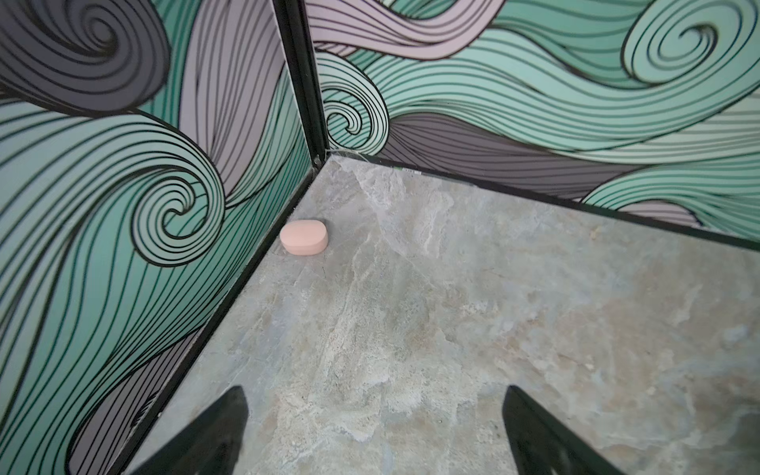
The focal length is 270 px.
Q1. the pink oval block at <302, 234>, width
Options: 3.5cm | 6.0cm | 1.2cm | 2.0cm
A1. 6.0cm

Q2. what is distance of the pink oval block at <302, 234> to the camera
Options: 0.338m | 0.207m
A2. 0.338m

